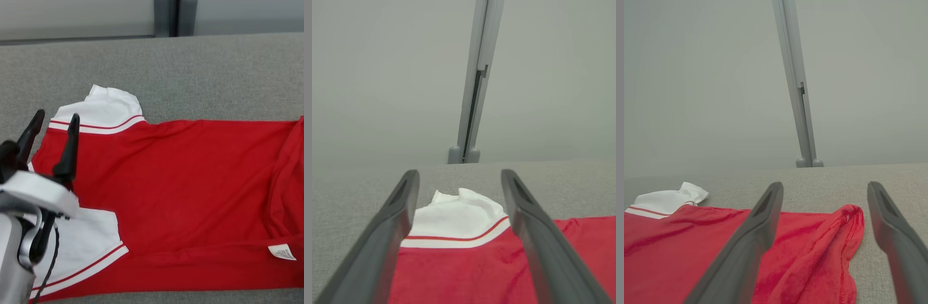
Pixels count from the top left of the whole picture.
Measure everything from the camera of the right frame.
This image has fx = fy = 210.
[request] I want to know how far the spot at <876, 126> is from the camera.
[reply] Looks like 24.3 in.
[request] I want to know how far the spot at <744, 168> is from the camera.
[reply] Looks like 34.7 in.
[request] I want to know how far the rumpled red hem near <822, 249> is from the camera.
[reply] Looks like 8.5 in.
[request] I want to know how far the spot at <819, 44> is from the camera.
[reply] Looks like 23.0 in.
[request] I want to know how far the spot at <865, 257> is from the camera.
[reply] Looks like 8.2 in.
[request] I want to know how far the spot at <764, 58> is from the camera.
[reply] Looks like 26.4 in.
